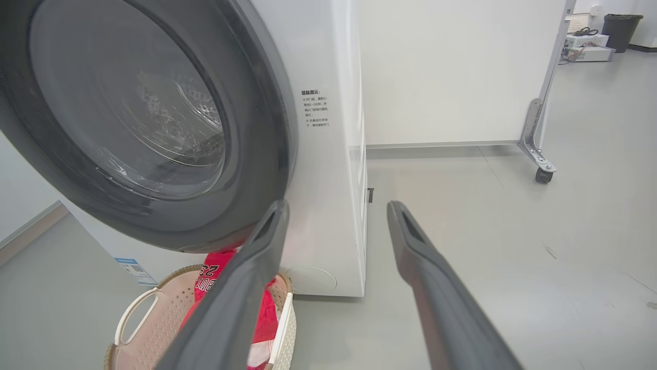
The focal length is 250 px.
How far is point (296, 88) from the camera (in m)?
0.27
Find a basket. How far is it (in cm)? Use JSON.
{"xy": [135, 353], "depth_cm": 39.7}
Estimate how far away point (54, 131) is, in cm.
34.0
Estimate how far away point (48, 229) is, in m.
0.89
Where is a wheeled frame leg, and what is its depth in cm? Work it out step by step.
Pixel: (527, 145)
Edge pixels: (528, 110), (542, 183)
Size in pixels = sqrt((542 - 528)^2 + (183 - 110)^2) = 74 px
Physical size: about 24.2 cm
Distance from the camera = focal length * physical size / size in pixels = 250 * 24.2 / 74 = 81.8 cm
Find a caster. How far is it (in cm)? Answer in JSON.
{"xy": [544, 176], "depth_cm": 75.2}
